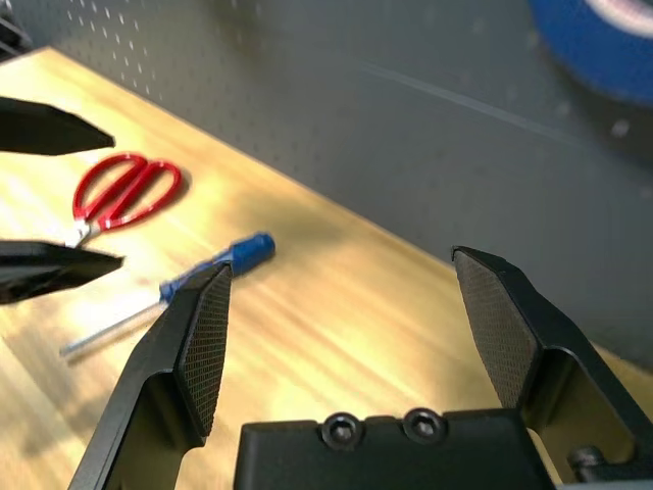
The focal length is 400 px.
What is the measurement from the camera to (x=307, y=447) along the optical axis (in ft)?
0.199

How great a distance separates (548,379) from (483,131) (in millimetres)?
150

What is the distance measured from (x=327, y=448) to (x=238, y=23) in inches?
10.75

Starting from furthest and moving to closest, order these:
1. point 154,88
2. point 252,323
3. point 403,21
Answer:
point 154,88, point 252,323, point 403,21

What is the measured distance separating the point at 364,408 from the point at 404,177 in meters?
0.140

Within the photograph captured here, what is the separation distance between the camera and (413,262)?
290mm

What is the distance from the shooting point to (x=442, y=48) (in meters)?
0.187

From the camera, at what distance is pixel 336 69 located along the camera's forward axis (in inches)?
9.28

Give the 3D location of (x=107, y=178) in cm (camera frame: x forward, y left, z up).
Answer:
(33.6, 18.0, 5.5)

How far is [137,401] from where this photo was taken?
0.076 metres

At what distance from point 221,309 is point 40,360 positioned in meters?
0.194

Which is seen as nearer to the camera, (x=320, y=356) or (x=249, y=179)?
(x=320, y=356)

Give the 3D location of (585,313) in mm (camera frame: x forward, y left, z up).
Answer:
(229, -152, -40)

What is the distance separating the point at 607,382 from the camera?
6.9 cm

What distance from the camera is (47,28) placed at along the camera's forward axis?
448mm

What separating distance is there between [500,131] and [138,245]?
251mm

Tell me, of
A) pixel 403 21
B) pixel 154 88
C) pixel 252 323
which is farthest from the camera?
pixel 154 88

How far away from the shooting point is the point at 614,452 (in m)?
0.065

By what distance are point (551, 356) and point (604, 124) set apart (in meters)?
0.133

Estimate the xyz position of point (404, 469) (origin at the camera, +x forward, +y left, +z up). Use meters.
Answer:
(0.057, -0.012, -0.032)

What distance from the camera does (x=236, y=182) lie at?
1.107ft

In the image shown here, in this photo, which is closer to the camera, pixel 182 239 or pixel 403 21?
pixel 403 21

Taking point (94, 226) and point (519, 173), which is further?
point (94, 226)
